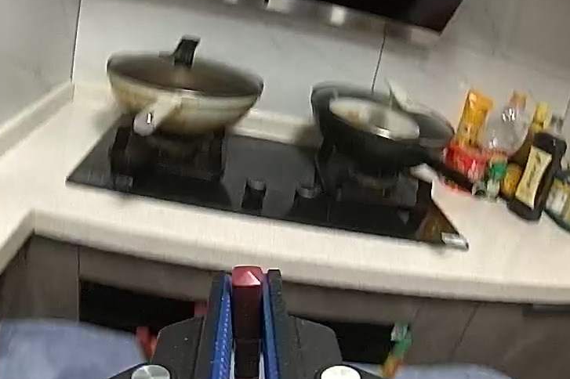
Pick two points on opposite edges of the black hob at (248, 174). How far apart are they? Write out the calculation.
True size ≈ 72.3 cm
Opposite edges: (91, 150), (434, 203)
Size in pixels = √((434 − 91)² + (203 − 150)²) = 347 px
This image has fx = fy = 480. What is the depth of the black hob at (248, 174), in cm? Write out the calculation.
Distance = focal length × true size ÷ size in pixels = 480 × 72.3 ÷ 347 = 100.0 cm
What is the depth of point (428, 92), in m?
1.251
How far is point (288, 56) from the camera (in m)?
1.220
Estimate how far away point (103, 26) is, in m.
1.188
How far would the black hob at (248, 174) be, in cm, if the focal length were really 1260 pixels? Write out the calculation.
Distance = focal length × true size ÷ size in pixels = 1260 × 72.3 ÷ 347 = 262.5 cm
